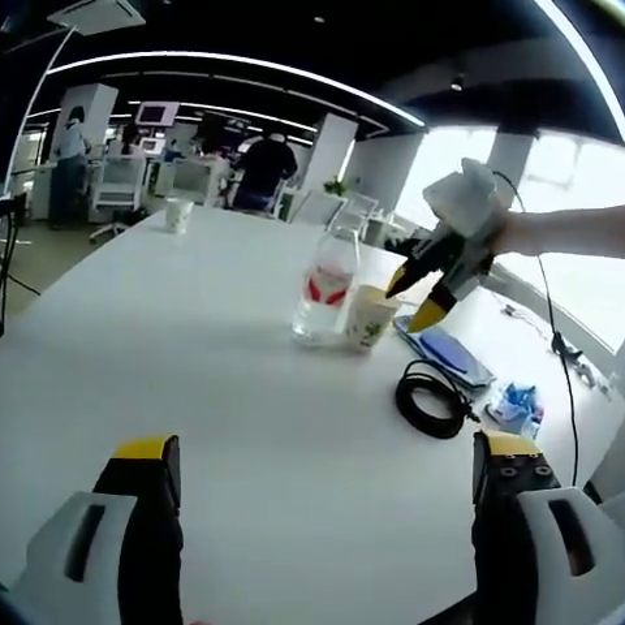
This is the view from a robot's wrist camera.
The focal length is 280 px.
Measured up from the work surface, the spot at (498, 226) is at 23.3 cm.
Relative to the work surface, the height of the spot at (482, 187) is 26.0 cm.
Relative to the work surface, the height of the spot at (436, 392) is 0.0 cm.
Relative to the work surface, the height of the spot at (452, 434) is 0.0 cm.
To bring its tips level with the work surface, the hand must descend 9.7 cm.
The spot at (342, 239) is 14.3 cm above the work surface.
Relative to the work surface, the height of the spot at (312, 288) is 7.8 cm.
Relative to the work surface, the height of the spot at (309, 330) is 2.1 cm.
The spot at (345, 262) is 12.0 cm above the work surface.
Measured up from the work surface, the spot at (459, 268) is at 16.7 cm.
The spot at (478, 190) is 25.5 cm above the work surface.
